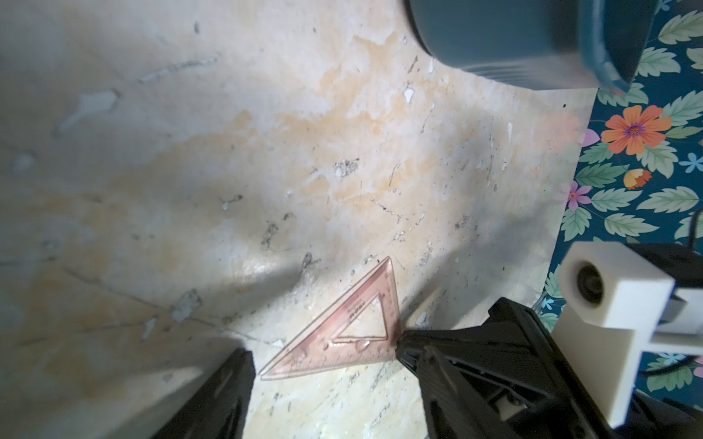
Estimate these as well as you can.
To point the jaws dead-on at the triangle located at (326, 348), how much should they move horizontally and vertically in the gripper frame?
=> left: 0.7 cm and down: 2.3 cm
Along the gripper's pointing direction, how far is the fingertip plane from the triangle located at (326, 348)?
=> approximately 2.1 cm
